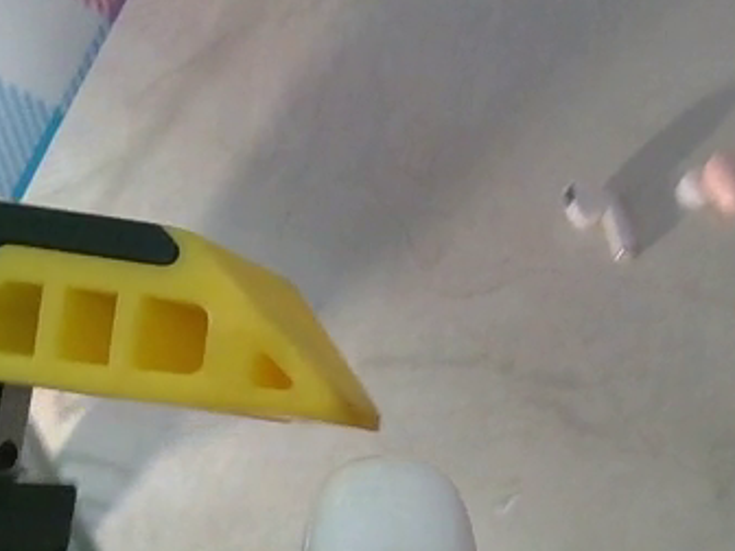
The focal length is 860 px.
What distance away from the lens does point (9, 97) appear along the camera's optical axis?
2.290 feet

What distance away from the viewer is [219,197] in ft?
1.56

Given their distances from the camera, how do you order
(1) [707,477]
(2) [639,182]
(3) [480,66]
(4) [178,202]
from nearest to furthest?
(1) [707,477] → (2) [639,182] → (3) [480,66] → (4) [178,202]

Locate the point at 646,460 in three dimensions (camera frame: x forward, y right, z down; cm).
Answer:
(25.9, 8.5, 5.7)

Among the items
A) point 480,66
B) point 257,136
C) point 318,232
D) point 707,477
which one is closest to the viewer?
point 707,477

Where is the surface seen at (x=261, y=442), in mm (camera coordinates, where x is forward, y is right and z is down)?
(384, -47, 75)

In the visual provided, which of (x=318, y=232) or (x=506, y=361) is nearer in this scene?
(x=506, y=361)

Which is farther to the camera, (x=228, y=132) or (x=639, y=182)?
(x=228, y=132)

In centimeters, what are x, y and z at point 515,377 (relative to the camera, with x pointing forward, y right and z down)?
(30.3, 5.2, 3.6)

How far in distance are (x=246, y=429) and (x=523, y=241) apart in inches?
6.28

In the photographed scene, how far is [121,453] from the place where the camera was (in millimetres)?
459

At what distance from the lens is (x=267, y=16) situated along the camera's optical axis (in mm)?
505

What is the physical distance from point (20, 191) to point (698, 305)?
0.62 metres

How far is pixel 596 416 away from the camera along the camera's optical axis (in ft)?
0.91

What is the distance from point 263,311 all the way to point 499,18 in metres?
0.28

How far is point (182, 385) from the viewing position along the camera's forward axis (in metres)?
0.12

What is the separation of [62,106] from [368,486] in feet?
2.32

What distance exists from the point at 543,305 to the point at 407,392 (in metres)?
0.07

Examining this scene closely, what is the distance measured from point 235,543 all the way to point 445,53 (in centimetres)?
23.6

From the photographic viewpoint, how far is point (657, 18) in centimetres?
31.4

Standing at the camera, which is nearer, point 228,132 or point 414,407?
point 414,407

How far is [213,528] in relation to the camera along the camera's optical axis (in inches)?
15.22

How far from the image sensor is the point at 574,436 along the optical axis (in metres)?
0.28
